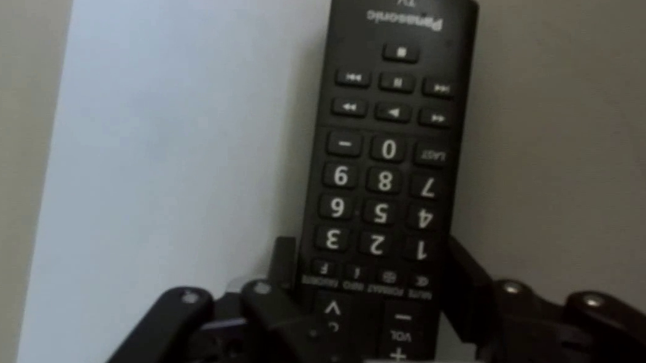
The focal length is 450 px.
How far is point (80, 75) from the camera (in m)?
0.173
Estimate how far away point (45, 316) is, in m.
0.172
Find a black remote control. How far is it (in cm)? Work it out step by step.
Position in the image: (373, 254)
Edges: (312, 161), (455, 179)
Apparent size = sqrt((455 - 312)**2 + (179 - 161)**2) = 144 px
Actual size ~ 4.5 cm
Distance from the camera = focal length * actual size / apparent size = 450 * 4.5 / 144 = 14.1 cm
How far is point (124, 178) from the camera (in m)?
0.173
